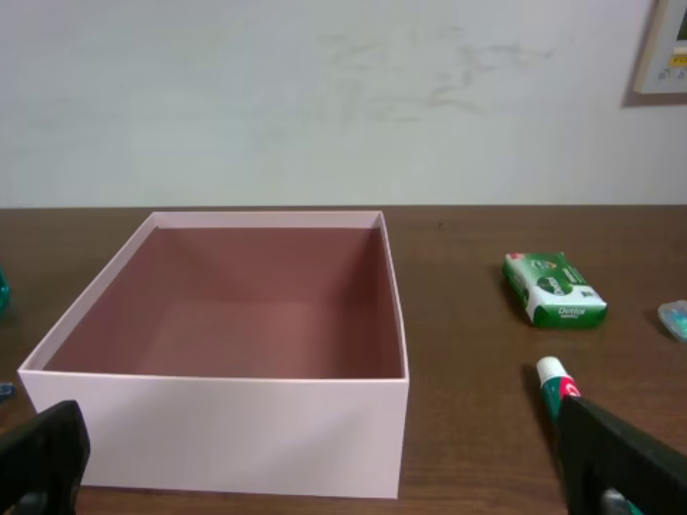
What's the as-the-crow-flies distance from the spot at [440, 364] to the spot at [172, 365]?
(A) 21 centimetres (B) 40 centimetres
A
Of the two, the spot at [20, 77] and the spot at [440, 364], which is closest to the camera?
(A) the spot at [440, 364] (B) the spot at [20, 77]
A
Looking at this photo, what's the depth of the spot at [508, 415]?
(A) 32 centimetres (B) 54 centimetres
A
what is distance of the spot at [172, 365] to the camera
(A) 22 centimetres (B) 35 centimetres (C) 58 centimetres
B
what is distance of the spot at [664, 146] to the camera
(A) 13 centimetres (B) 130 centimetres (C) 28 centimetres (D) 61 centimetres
D
